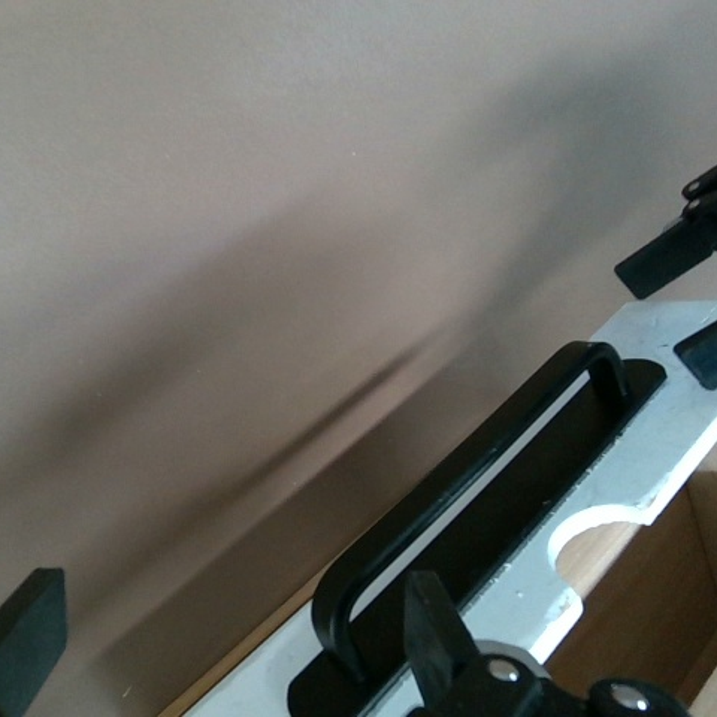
Query: Are my finger tips less than 4 cm off from the handle seen at (366,559)?
Result: no
